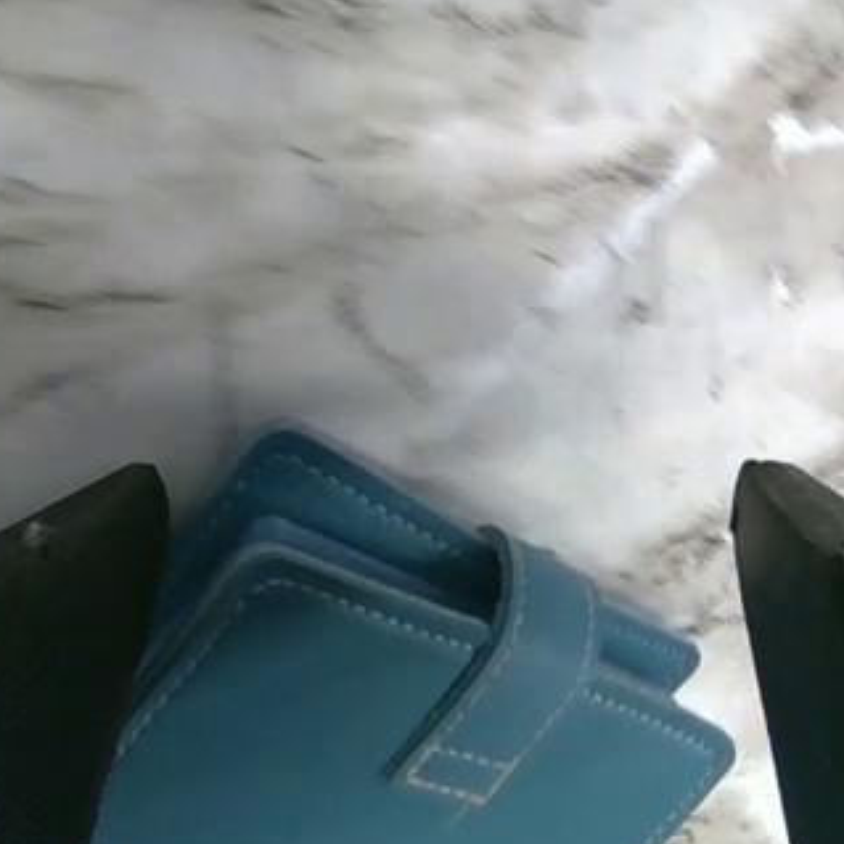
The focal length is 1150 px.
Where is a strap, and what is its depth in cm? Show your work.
Pixel: (511, 697)
Opposite edges: (460, 800), (555, 558)
Size in the image = √((555 - 460)² + (800 - 558)²) = 260 px
Actual size ≈ 3.9 cm
Distance = focal length · actual size / size in the image = 1150 · 3.9 / 260 = 17.2 cm
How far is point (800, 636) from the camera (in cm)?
11.9
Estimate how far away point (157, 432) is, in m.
0.15
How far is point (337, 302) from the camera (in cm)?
15.4
